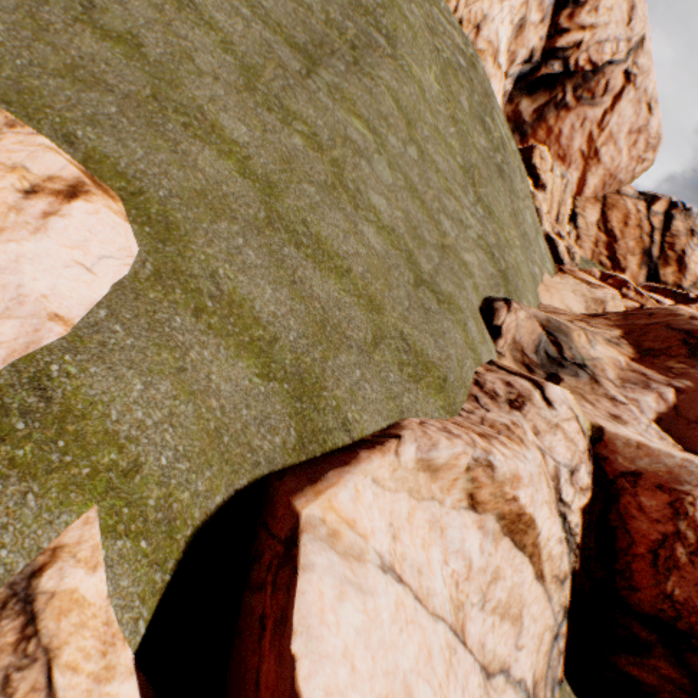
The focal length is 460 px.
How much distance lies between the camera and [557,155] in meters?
51.0

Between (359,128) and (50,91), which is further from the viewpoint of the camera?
(359,128)

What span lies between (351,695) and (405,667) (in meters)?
1.09

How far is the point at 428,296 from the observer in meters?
11.5

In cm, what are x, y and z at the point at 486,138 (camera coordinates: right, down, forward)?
(657, -1017, 2376)

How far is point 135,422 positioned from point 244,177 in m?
5.79

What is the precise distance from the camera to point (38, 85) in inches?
279

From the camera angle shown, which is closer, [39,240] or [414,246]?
[39,240]

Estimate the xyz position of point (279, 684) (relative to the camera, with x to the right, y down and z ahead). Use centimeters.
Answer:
(-63, 301, 390)

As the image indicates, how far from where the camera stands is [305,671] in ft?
12.2

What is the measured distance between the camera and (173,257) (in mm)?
6607

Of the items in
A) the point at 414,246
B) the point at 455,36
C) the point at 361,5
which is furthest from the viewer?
the point at 455,36

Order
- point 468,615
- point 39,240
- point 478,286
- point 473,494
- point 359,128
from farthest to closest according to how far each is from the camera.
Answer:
point 478,286, point 359,128, point 473,494, point 468,615, point 39,240

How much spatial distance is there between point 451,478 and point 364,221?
6506mm

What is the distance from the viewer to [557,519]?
969cm

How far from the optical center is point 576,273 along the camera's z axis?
33293mm

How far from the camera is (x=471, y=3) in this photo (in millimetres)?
32702

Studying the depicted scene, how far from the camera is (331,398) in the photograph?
7278 millimetres

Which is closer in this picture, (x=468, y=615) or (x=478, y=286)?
(x=468, y=615)

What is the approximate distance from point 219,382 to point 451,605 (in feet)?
14.9

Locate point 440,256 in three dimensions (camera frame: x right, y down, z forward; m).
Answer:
(2.52, -2.57, 13.44)

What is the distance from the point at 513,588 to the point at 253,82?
12252mm

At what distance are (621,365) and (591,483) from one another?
6.50 m
